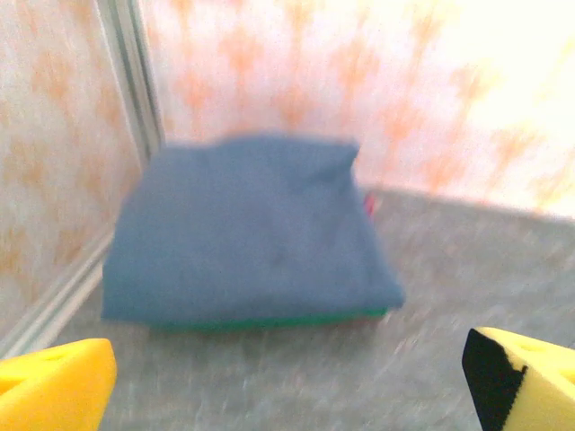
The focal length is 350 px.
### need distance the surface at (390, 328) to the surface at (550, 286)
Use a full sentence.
The estimated distance from the surface at (550, 286) to the surface at (390, 328) is 20cm.

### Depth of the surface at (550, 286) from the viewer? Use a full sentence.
The camera sees the surface at (550, 286) at a depth of 39cm.

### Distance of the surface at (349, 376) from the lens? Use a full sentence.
From the viewpoint of this photo, the surface at (349, 376) is 30cm away.

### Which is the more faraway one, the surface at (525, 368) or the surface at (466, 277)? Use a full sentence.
Of the two, the surface at (525, 368) and the surface at (466, 277), the farther is the surface at (466, 277).

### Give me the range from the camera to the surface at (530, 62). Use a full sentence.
As far as I can tell, the surface at (530, 62) is 38cm from the camera.

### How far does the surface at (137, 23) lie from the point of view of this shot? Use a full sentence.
In this image, the depth of the surface at (137, 23) is roughly 44cm.

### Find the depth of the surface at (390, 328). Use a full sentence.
From the viewpoint of this photo, the surface at (390, 328) is 34cm away.

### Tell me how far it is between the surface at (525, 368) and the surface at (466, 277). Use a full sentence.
The surface at (525, 368) and the surface at (466, 277) are 36cm apart.

